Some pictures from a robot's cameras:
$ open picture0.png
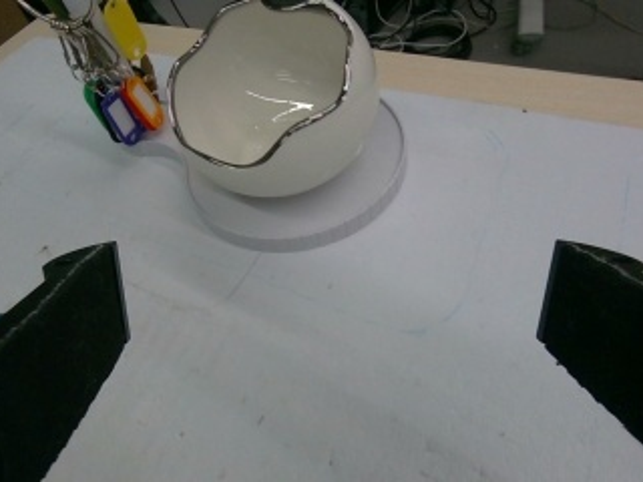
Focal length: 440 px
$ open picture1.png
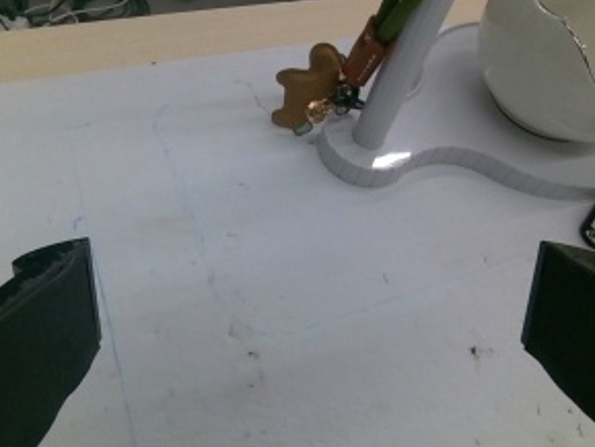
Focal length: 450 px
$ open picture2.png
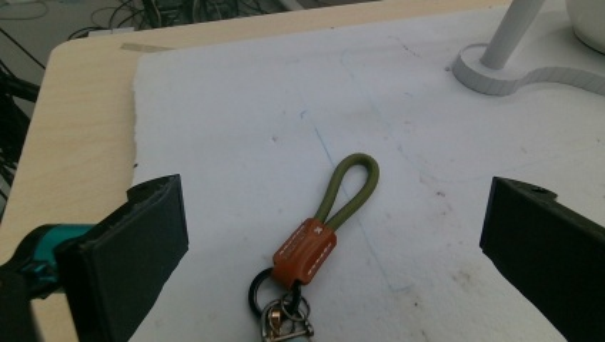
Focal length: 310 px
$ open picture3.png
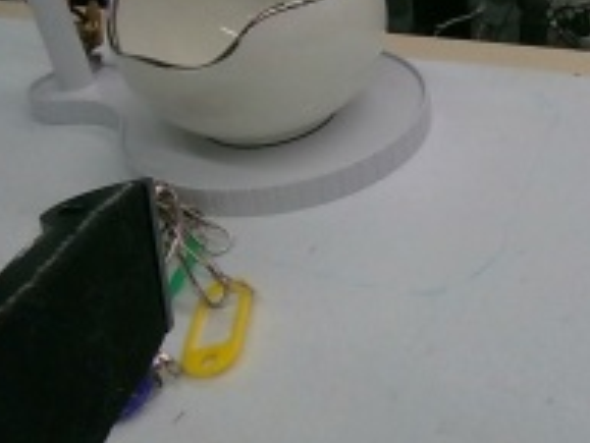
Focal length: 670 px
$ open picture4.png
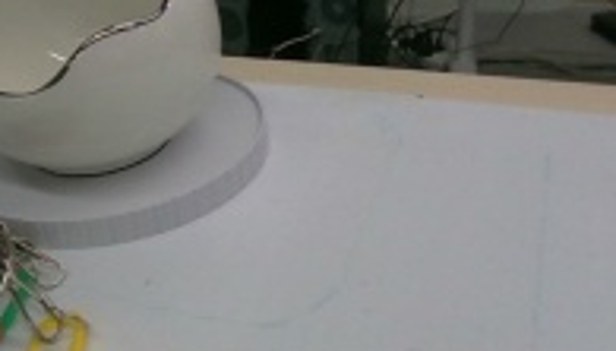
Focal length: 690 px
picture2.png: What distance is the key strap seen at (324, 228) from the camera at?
Around 17.6 cm.
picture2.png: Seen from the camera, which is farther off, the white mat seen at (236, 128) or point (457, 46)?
That would be point (457, 46).
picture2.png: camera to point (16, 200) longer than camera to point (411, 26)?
No.
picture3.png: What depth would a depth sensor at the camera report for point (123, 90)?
I'd estimate 41.8 cm.
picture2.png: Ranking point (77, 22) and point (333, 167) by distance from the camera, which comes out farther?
Point (77, 22) is further.
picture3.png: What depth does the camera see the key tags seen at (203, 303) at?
I'd estimate 27.1 cm.
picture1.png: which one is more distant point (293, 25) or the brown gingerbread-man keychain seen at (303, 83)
I'd go with point (293, 25).
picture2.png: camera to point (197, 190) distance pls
20.5 cm, roughly.
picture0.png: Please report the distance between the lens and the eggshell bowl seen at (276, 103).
About 32.6 cm.
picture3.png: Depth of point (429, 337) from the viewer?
Estimated at 23.6 cm.
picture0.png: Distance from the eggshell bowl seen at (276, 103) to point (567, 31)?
They're about 147.9 cm apart.
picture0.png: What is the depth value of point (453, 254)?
The camera is 27.7 cm from point (453, 254).
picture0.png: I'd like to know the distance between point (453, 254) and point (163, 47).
Around 42.8 cm.
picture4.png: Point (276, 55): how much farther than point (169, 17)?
That's about 147.7 cm.
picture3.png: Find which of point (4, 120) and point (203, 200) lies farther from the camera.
I'd go with point (4, 120).
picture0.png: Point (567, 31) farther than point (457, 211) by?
The gap is 113.9 cm.
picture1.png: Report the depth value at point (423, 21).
About 21.3 cm from the camera.
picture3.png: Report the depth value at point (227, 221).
Point (227, 221) sits about 31.4 cm away.
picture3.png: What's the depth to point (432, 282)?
I'd say 25.8 cm.
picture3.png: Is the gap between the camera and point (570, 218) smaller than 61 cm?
Yes.
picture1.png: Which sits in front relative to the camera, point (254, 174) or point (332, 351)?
It's point (332, 351).
